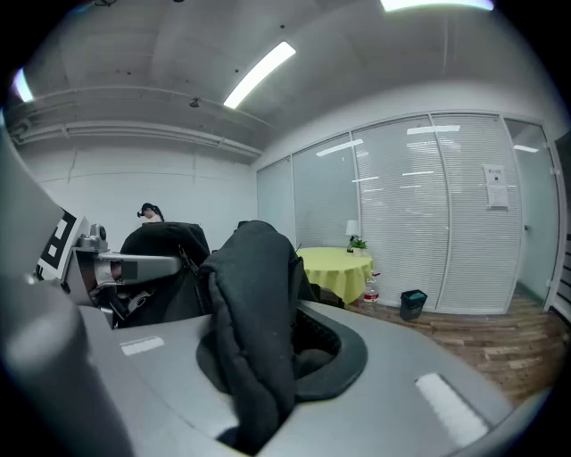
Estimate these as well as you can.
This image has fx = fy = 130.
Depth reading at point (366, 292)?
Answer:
~1.38 metres
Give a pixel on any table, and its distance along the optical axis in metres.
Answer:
(334, 267), 1.06 metres
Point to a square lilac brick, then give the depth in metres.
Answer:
There isn't a square lilac brick in this view.
